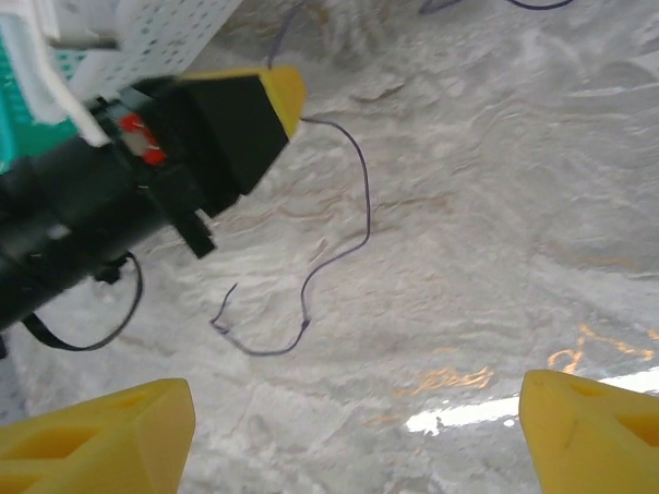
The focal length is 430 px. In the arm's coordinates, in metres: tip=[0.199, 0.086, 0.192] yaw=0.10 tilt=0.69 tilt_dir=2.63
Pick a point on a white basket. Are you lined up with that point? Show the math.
White basket: pixel (170, 11)
Spot straight below the gripper: (530, 274)
Gap right in the image ≈ -0.213 m
Gap up in the image ≈ 0.174 m
Image right, in the arm's axes = (cos(yaw), sin(yaw)) = (cos(0.10), sin(0.10)) = (0.995, 0.100)
Image up, in the arm's axes = (-sin(yaw), cos(yaw)) = (-0.100, 0.995)
Move = gap right × image right + gap up × image up = -0.213 × (0.995, 0.100) + 0.174 × (-0.100, 0.995) = (-0.229, 0.152) m
Target = tip + move = (0.199, 0.086) + (-0.229, 0.152) = (-0.030, 0.238) m
Distance to move = √((-0.229)² + 0.152²) = 0.275 m
Lined up (within 0.02 m)? 0.275 ≥ 0.02, so no
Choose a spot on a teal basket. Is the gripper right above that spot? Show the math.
Teal basket: pixel (25, 136)
Spot straight below the gripper: (530, 274)
Gap right in the image ≈ -0.393 m
Gap up in the image ≈ 0.107 m
Image right, in the arm's axes = (cos(yaw), sin(yaw)) = (cos(0.10), sin(0.10)) = (0.995, 0.100)
Image up, in the arm's axes = (-sin(yaw), cos(yaw)) = (-0.100, 0.995)
Move = gap right × image right + gap up × image up = -0.393 × (0.995, 0.100) + 0.107 × (-0.100, 0.995) = (-0.402, 0.067) m
Target = tip + move = (0.199, 0.086) + (-0.402, 0.067) = (-0.203, 0.153) m
Distance to move = √((-0.402)² + 0.067²) = 0.408 m
Lined up (within 0.02 m)? 0.408 ≥ 0.02, so no
